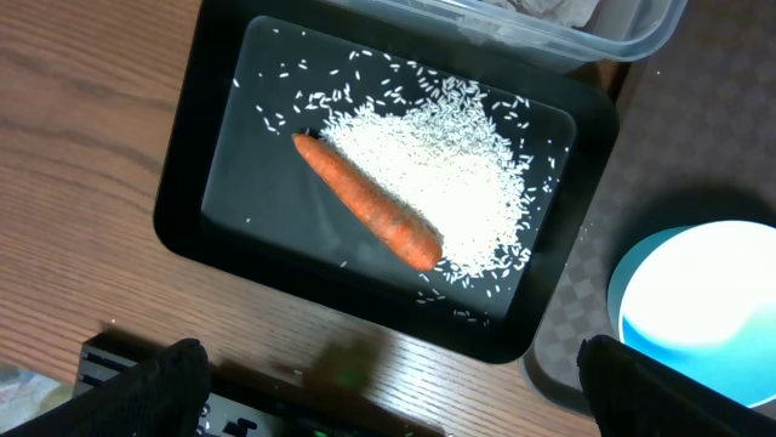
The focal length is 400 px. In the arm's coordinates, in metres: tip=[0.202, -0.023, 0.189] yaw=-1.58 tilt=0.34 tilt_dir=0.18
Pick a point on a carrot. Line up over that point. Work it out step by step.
Carrot: pixel (394, 225)
Going straight down, the gripper lands at: (407, 239)
Offset right in the image ≈ -0.008 m
Offset up in the image ≈ 0.009 m
Image right, in the arm's axes = (cos(yaw), sin(yaw)) = (cos(-1.58), sin(-1.58)) = (-0.009, -1.000)
Image up, in the arm's axes = (-sin(yaw), cos(yaw)) = (1.000, -0.009)
Move = offset right · image right + offset up · image up = -0.008 · (-0.009, -1.000) + 0.009 · (1.000, -0.009) = (0.009, 0.008) m
Goal = tip + move = (0.202, -0.023) + (0.009, 0.008) = (0.211, -0.015) m
Distance to move = √(0.009² + 0.008²) = 0.012 m
Lined up before the move (within 0.02 m)? 0.012 < 0.02, so yes
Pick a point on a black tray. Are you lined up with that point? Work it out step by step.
Black tray: pixel (264, 187)
Going straight down, the gripper lands at: (407, 239)
Offset right in the image ≈ -0.108 m
Offset up in the image ≈ 0.032 m
Image right, in the arm's axes = (cos(yaw), sin(yaw)) = (cos(-1.58), sin(-1.58)) = (-0.009, -1.000)
Image up, in the arm's axes = (-sin(yaw), cos(yaw)) = (1.000, -0.009)
Move = offset right · image right + offset up · image up = -0.108 · (-0.009, -1.000) + 0.032 · (1.000, -0.009) = (0.033, 0.108) m
Goal = tip + move = (0.202, -0.023) + (0.033, 0.108) = (0.235, 0.085) m
Distance to move = √(0.033² + 0.108²) = 0.113 m
Lined up (within 0.02 m)? 0.113 ≥ 0.02, so no
